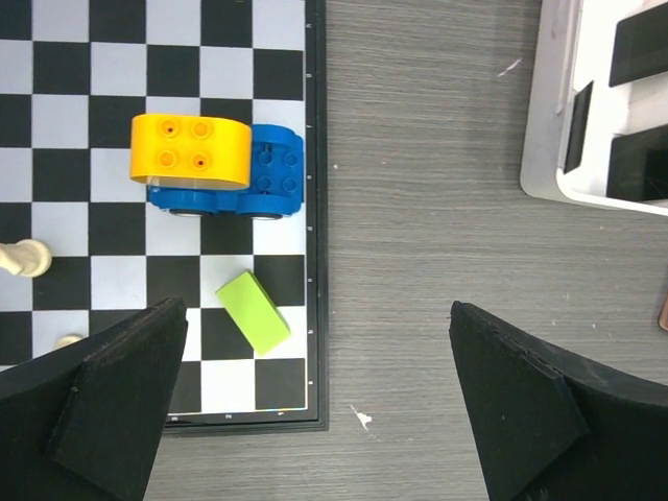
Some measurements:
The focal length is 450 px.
<question>Which lies at the greater depth: the yellow-and-blue toy car at pixel (217, 168) or the green block at pixel (253, 311)? Answer in a sentence.</question>
<answer>Comparing the green block at pixel (253, 311) and the yellow-and-blue toy car at pixel (217, 168), the more distant object is the green block.</answer>
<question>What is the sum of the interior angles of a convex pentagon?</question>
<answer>540 degrees</answer>
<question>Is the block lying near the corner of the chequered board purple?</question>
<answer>No, the block lying near the corner of the chequered board is green.</answer>
<question>For this image, is the surface at (288, 41) less than 20 inches away from the camera? True or false?</question>
<answer>true</answer>
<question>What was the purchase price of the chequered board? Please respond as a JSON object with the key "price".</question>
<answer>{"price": "cannot be determined from the photo"}</answer>
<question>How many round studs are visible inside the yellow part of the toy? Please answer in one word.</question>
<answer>Four</answer>
